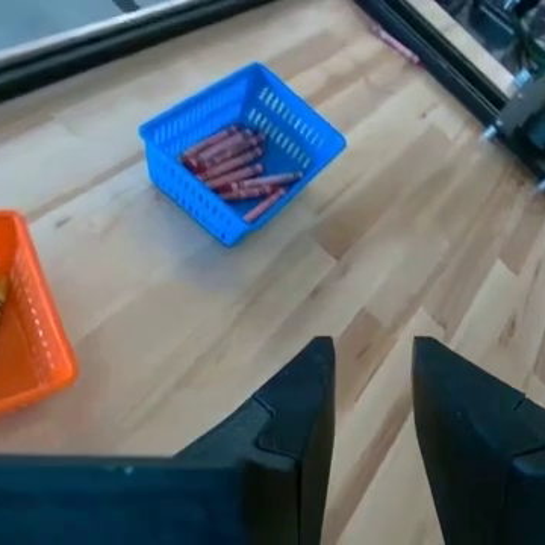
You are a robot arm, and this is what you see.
From the camera's view, the blue basket at (239, 149) is located, with respect to the hand, on the left.
Gripper direction (vertical, image) to get away from the blue basket at (239, 149): down.
